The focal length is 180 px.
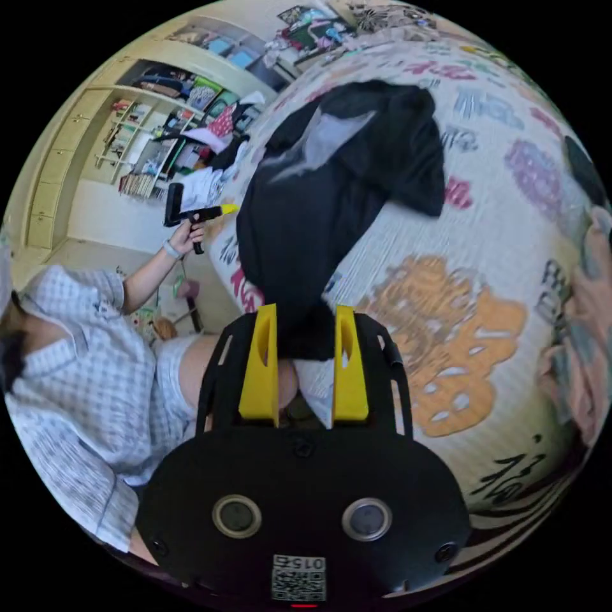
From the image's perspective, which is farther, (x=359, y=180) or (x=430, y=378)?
(x=359, y=180)

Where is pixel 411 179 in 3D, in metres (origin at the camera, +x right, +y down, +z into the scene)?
(0.126, -0.154, 0.155)

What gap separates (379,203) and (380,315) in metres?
0.14

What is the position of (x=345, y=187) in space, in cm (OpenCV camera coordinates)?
(5.9, -17.3, 21.5)

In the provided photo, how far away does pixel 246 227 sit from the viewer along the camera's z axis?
0.36m

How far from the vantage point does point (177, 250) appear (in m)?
0.40

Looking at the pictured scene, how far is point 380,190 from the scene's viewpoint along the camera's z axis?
185 millimetres

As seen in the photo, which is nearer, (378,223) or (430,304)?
(430,304)

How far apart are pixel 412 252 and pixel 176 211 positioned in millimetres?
539

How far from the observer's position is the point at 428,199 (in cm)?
14.6

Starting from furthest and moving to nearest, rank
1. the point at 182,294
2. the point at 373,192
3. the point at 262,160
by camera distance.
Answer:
the point at 182,294
the point at 262,160
the point at 373,192

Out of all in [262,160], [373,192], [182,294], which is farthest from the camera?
[182,294]

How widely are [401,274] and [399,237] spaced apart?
1.75 inches

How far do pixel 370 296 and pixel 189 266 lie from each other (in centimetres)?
262.7

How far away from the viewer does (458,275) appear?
0.442 feet

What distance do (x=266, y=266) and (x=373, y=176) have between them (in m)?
0.22

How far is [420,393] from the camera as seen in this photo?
146mm

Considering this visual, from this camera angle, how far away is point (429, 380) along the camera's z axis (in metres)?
0.14

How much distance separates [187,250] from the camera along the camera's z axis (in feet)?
1.37

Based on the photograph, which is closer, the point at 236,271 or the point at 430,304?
the point at 430,304

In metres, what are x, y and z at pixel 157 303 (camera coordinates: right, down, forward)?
(-1.480, -0.065, 1.444)

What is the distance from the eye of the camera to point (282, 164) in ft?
1.04

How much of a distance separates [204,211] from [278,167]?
22.1 centimetres
